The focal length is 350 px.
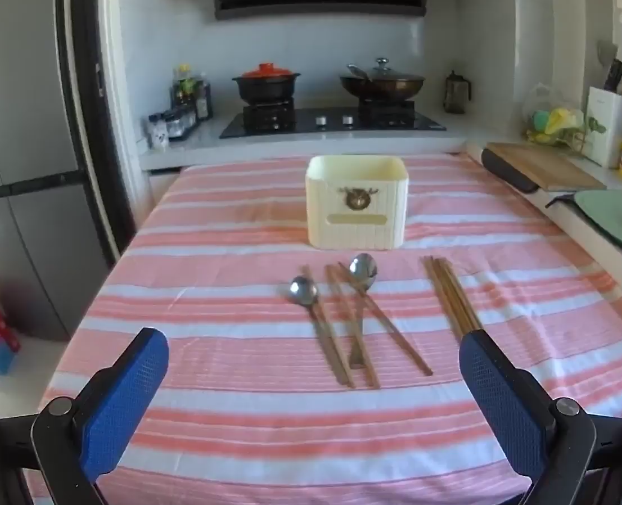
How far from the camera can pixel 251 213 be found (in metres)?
0.694

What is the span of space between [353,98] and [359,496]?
1492mm

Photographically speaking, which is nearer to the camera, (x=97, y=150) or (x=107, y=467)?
(x=107, y=467)

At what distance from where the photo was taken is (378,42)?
1296 millimetres

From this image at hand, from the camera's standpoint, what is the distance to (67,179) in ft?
2.968

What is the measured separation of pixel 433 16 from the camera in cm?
122.2

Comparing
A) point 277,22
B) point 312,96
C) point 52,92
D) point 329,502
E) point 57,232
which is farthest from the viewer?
point 312,96

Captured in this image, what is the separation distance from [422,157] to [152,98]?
92.2cm

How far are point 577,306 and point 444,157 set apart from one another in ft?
2.213

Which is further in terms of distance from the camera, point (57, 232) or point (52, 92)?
point (57, 232)

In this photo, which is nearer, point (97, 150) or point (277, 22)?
point (97, 150)

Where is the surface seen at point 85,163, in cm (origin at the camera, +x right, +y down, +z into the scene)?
(-69.8, -26.3, 88.3)

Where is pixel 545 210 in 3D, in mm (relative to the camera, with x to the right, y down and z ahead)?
(507, -83, 625)

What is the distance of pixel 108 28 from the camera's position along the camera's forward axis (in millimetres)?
676

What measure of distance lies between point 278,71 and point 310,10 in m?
0.362

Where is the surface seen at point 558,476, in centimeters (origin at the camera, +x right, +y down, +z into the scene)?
(5.0, 4.6, 4.5)

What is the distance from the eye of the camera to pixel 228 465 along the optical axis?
27.1cm

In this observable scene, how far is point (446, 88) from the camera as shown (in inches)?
52.54

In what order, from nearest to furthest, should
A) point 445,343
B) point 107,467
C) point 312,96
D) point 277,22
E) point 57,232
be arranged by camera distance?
point 107,467, point 445,343, point 57,232, point 277,22, point 312,96

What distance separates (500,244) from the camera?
563 millimetres

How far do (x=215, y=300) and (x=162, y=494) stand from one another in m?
0.285

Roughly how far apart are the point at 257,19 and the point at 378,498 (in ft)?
5.150

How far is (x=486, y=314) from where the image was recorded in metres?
0.427
